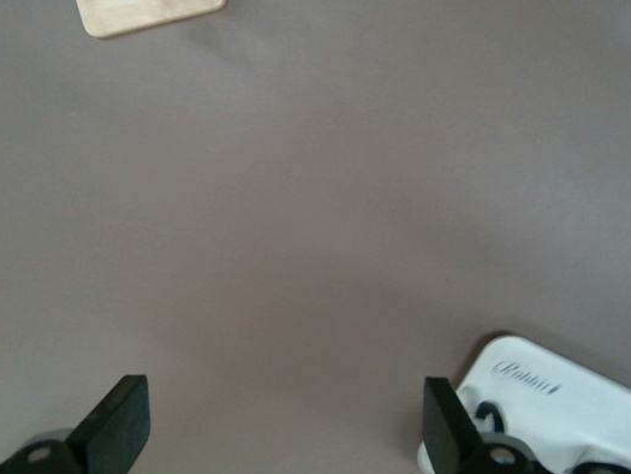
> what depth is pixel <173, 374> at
610 mm.
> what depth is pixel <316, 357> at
595 mm.
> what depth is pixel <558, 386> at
588 mm.
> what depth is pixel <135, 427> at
143 mm.
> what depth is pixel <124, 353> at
605 mm.
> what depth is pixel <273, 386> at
607 mm.
